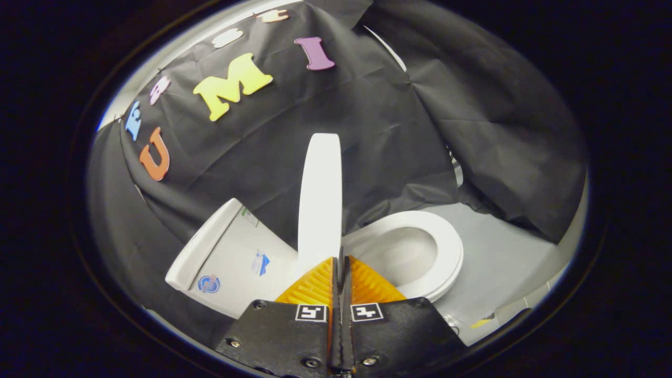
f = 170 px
Input: Point (287, 82) is how far from point (475, 151) (centimetres)? Round it. Reply in plain English.
Output: Approximately 101cm.
Input: What is the Euclidean distance between point (401, 189) and point (323, 70) (centimetres)? Round it. Reply in plain English.
Output: About 99cm apart.
Input: From point (447, 270), how far is point (411, 188) (centimetres)? Round it. Reply in plain English.
Output: 91cm or so.
Input: Is point (411, 188) nearer the camera than point (323, 70) is?
Output: Nope
Input: Find the depth of point (401, 189). Answer in centimetres. Round it. Reply in plain English.
Output: Somewhere near 111cm.
Input: Which is at a greater distance from the camera, point (424, 126) or point (287, 82)? Reply in plain English.
Output: Point (424, 126) is the more distant one.
Input: How far into the scene is point (447, 270), counting from the camera (centimetres)? Round it. Reply in plain English.
Output: Estimated at 27cm.
